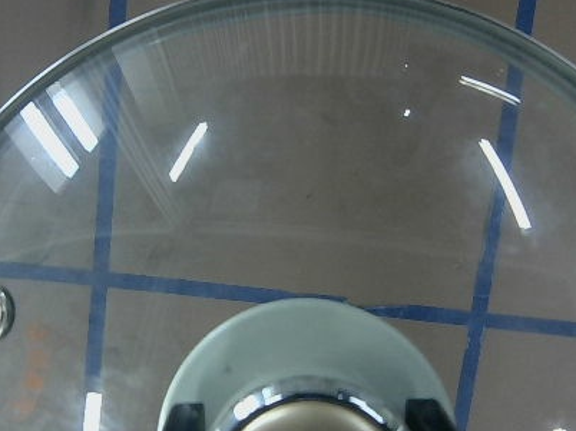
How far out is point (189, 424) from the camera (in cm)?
14.4

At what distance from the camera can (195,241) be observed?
370mm

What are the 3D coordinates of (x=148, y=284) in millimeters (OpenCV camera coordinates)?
(-82, 41, 389)

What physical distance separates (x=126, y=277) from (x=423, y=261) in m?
0.177

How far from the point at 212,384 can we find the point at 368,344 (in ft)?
0.121

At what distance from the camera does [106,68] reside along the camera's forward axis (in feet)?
0.669

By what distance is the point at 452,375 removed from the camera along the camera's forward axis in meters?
0.427

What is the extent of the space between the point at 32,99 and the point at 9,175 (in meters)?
0.027

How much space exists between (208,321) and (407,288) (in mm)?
124

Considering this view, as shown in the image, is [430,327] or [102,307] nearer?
[102,307]

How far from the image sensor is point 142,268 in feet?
1.252

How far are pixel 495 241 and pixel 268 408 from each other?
0.919ft

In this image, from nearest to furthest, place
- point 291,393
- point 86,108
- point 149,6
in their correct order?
point 291,393, point 86,108, point 149,6

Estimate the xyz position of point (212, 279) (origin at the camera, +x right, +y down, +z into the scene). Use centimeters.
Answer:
(-4.5, 3.9, 40.0)

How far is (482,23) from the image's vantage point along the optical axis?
0.651 ft

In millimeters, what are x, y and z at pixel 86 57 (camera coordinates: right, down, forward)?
(-62, -48, 199)

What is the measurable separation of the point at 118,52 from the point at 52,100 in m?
0.026

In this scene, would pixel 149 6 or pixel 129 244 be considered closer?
pixel 129 244

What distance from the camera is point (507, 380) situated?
425 mm

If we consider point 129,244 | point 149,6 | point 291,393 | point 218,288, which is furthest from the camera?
point 218,288

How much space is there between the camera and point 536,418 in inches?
15.57

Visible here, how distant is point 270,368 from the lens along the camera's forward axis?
6.00 inches

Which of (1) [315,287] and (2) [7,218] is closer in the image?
(2) [7,218]
